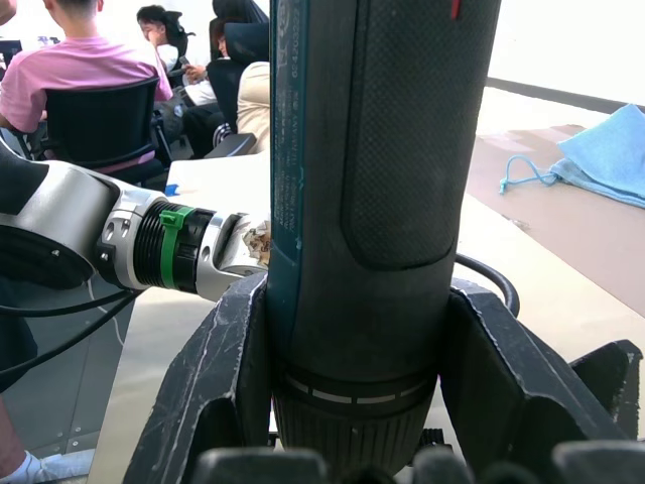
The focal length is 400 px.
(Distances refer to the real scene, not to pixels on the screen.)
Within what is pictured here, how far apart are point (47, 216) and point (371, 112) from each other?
24.2 cm

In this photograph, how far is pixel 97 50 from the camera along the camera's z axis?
1.214 m

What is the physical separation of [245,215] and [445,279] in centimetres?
20.6

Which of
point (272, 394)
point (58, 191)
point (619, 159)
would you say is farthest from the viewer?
point (619, 159)

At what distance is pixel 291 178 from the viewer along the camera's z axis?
2.55 inches

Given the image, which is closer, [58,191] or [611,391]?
[611,391]

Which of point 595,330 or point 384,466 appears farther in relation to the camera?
point 595,330

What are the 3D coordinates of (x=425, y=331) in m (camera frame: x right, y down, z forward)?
(0.019, 0.017, 0.074)

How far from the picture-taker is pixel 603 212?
0.471 m

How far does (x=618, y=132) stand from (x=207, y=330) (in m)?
0.706

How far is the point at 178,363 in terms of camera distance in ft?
0.204

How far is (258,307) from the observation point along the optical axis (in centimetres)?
7.6

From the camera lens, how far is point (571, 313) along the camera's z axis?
1.028 ft

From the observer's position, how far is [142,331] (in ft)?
0.984

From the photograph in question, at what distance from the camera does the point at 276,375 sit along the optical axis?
0.268ft

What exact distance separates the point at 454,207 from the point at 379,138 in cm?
1.9

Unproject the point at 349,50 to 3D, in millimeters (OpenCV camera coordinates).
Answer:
(4, -26, 55)

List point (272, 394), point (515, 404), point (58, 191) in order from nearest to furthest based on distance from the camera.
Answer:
point (515, 404)
point (272, 394)
point (58, 191)

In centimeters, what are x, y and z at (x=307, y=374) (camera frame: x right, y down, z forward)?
(-0.3, 2.6, 7.7)

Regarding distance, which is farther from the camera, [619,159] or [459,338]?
[619,159]

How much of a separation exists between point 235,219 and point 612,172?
544mm

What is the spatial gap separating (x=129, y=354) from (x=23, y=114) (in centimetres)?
134.1

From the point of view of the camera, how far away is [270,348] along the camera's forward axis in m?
0.081
